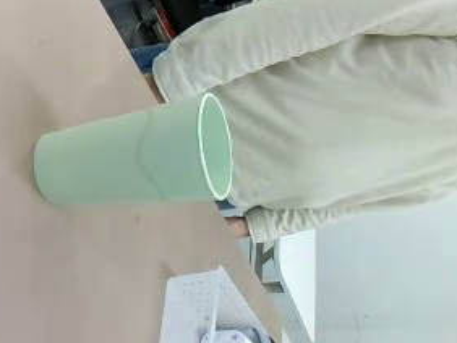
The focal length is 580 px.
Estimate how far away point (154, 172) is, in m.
0.454
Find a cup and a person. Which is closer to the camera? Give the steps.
Cup: at (133, 160), depth ≈ 45.7 cm
Person: at (368, 89), depth ≈ 82.6 cm
Compare the depths: 45.7 < 82.6
Closer: cup
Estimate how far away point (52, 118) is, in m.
0.533
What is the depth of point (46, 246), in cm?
51.1
